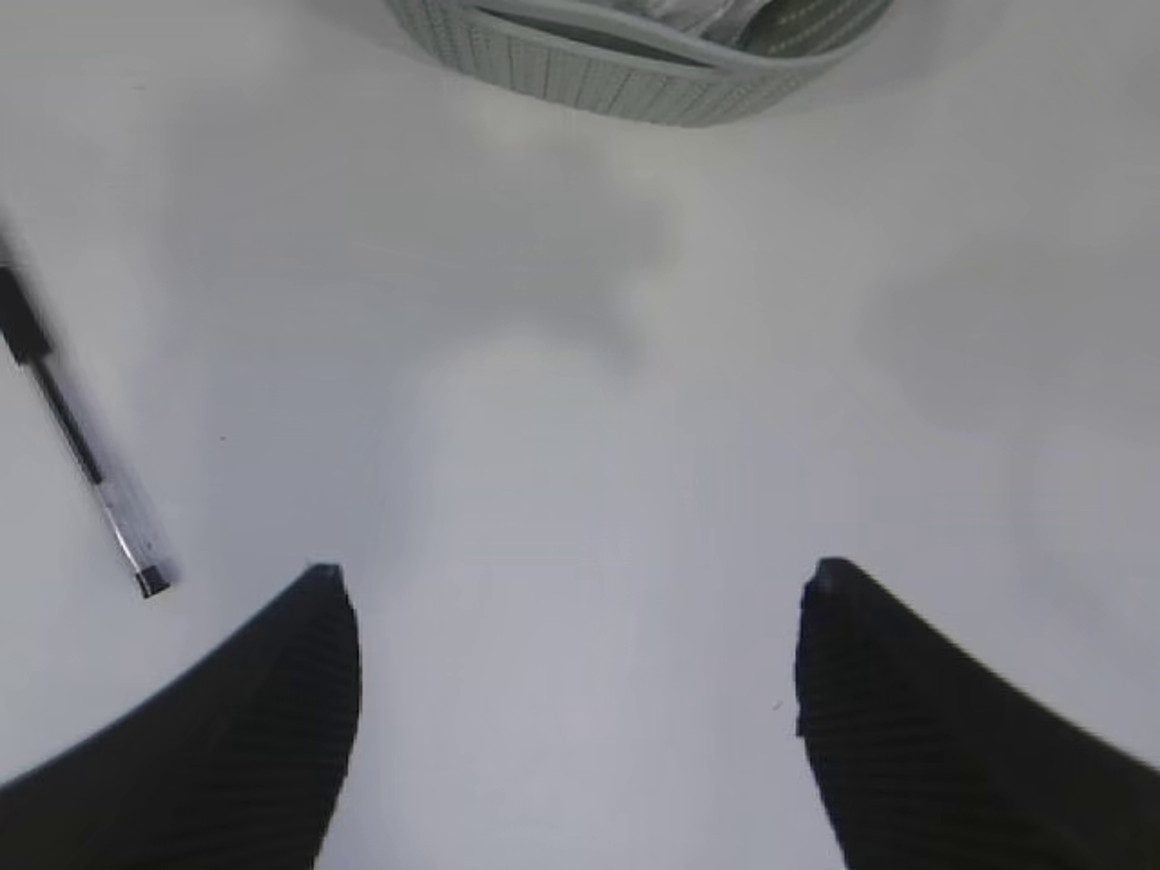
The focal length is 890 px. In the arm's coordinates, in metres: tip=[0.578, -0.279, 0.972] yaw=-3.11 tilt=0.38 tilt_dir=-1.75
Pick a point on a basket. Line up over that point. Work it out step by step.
Basket: at (570, 53)
Where the gripper would land: (519, 445)
Gap right in the picture ≈ 0.011 m
Gap up in the picture ≈ 0.110 m
Picture right, in the arm's axes = (cos(yaw), sin(yaw)) = (cos(-3.11), sin(-3.11)) = (-1.000, -0.032)
Picture up, in the arm's axes = (-sin(yaw), cos(yaw)) = (0.032, -1.000)
Move = gap right * picture right + gap up * picture up = 0.011 * (-1.000, -0.032) + 0.110 * (0.032, -1.000) = (-0.007, -0.110) m
Target = tip + move = (0.578, -0.279) + (-0.007, -0.110) = (0.571, -0.389) m
Distance to move = sqrt((-0.007)^2 + (-0.110)^2) = 0.110 m
Lined up already (within 0.02 m)? 0.110 >= 0.02, so no
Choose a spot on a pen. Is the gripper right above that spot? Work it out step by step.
Pen: at (138, 544)
Where the gripper would land: (519, 445)
Gap right in the picture ≈ -0.123 m
Gap up in the picture ≈ -0.029 m
Picture right, in the arm's axes = (cos(yaw), sin(yaw)) = (cos(-3.11), sin(-3.11)) = (-1.000, -0.032)
Picture up, in the arm's axes = (-sin(yaw), cos(yaw)) = (0.032, -1.000)
Move = gap right * picture right + gap up * picture up = -0.123 * (-1.000, -0.032) + (-0.029) * (0.032, -1.000) = (0.122, 0.033) m
Target = tip + move = (0.578, -0.279) + (0.122, 0.033) = (0.700, -0.246) m
Distance to move = sqrt(0.122^2 + 0.033^2) = 0.126 m
Lined up (within 0.02 m)? 0.126 >= 0.02, so no
